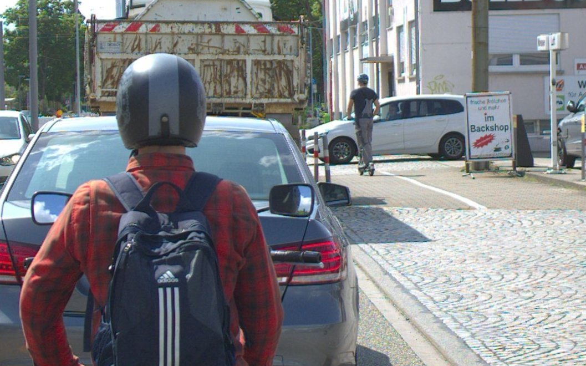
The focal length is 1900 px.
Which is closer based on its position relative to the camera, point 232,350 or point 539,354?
point 232,350

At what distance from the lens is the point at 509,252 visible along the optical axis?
18535 millimetres

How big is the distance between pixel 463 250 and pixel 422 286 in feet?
11.3

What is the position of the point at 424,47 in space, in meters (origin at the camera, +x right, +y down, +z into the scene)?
(3.67, -3.74, 52.86)

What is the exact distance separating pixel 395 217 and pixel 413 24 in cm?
3196

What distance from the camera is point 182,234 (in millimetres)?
4818

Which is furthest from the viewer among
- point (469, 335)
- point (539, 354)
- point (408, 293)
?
point (408, 293)

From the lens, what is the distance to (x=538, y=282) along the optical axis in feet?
50.9

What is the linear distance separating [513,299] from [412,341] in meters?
2.17

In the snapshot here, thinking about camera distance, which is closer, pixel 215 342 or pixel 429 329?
pixel 215 342

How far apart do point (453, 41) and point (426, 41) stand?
3.10m

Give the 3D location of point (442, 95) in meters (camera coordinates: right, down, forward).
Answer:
(3.68, -2.14, 46.75)

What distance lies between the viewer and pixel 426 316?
1376 centimetres

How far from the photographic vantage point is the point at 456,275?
54.0ft

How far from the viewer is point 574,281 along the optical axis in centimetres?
1537

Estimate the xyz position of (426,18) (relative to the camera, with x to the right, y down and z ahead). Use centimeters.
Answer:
(366, -450, 5210)

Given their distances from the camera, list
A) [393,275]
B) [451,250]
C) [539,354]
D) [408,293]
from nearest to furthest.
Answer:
[539,354]
[408,293]
[393,275]
[451,250]

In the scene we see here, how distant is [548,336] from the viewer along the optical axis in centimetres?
1219

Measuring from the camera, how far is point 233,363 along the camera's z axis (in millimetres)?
4628

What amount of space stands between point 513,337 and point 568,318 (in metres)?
1.09

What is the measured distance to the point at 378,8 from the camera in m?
68.0

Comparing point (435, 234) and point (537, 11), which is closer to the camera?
point (435, 234)

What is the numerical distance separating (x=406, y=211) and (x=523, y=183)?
21.1ft
